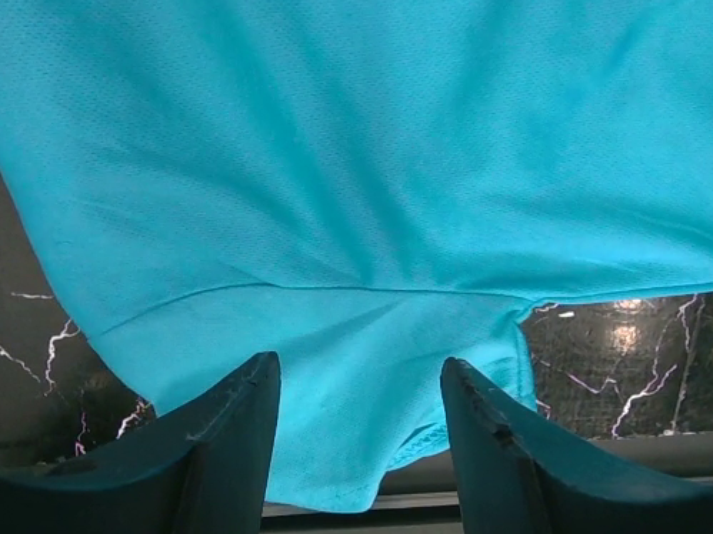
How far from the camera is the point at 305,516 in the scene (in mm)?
261

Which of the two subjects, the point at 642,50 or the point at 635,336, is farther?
the point at 635,336

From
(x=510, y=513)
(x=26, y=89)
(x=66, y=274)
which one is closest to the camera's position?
(x=510, y=513)

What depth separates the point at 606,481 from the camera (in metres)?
0.068

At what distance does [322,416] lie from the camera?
23.5 centimetres

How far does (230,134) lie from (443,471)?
0.582 ft

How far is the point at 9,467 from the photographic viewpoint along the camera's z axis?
0.243 m

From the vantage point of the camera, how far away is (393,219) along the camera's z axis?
0.697 ft

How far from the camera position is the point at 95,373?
232mm

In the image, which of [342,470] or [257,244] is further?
[342,470]

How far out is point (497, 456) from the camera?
0.291ft

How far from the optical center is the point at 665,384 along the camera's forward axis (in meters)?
0.244

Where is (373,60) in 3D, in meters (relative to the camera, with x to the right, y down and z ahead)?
(0.006, -0.071, 0.197)

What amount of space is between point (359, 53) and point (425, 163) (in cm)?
4.4

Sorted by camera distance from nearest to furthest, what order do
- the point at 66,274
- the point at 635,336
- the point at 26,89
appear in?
the point at 26,89
the point at 66,274
the point at 635,336

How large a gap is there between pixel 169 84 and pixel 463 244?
0.395 ft

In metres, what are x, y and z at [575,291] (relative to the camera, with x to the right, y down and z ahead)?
(0.088, 0.010, 0.222)

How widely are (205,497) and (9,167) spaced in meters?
0.169

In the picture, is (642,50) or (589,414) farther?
(589,414)

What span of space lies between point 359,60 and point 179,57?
0.061 meters

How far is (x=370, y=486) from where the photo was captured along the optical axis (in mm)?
234

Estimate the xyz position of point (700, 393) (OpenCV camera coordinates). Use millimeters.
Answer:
(157, 58, 246)

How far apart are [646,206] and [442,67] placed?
96 mm
